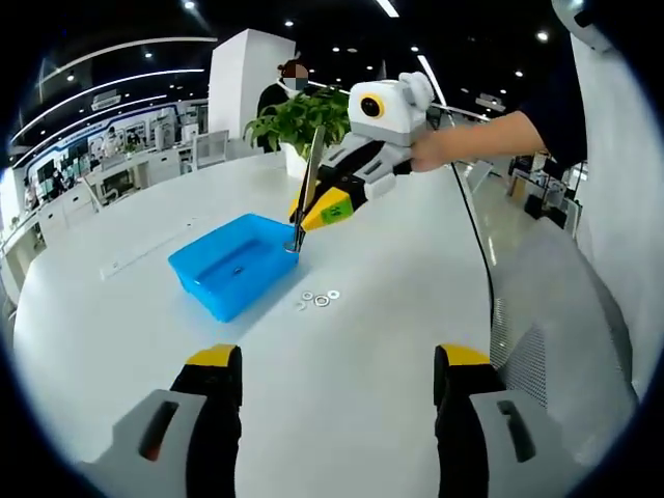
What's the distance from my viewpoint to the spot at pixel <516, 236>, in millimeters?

2429

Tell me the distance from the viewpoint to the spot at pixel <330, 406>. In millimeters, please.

160

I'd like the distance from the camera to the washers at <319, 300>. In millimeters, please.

273

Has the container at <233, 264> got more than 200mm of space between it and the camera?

Yes.

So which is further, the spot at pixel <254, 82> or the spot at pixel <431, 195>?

spot at pixel <254, 82>

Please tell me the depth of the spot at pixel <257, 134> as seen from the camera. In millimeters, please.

583

